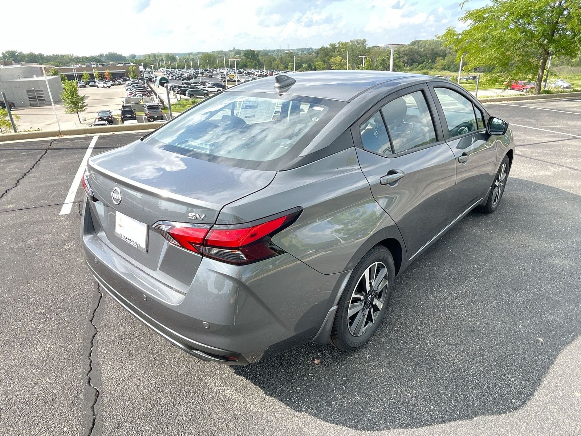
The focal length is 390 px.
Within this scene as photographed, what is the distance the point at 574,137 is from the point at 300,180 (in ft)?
32.9

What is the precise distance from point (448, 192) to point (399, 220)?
3.01 feet

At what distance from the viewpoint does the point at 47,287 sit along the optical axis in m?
3.27

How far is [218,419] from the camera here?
2066 mm

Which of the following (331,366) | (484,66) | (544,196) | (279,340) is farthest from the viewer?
(484,66)

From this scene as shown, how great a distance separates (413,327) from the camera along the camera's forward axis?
2.78 meters

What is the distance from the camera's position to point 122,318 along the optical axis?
2.88m

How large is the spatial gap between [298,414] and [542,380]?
1.47 metres

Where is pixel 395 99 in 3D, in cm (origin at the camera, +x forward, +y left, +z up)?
(277, -75, 84)

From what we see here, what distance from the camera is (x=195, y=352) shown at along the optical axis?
196cm

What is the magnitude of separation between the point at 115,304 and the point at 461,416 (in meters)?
2.50

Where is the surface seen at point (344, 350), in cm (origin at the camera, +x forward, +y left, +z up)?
(247, -34, -84)

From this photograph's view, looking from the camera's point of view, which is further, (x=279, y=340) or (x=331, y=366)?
(x=331, y=366)

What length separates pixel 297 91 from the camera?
2.77 meters

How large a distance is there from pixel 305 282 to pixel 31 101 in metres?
84.5

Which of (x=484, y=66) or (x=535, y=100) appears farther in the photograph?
(x=484, y=66)

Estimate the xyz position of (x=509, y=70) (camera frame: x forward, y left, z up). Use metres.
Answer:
(20.75, -11.68, 7.87)

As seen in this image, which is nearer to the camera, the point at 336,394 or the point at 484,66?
the point at 336,394

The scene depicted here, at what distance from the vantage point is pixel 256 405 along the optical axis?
85.2 inches

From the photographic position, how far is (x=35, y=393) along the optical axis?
223 cm

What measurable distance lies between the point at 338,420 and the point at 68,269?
2.80 metres

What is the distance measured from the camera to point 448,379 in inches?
91.1

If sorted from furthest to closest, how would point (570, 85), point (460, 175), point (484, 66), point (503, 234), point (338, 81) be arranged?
point (570, 85) > point (484, 66) > point (503, 234) > point (460, 175) > point (338, 81)
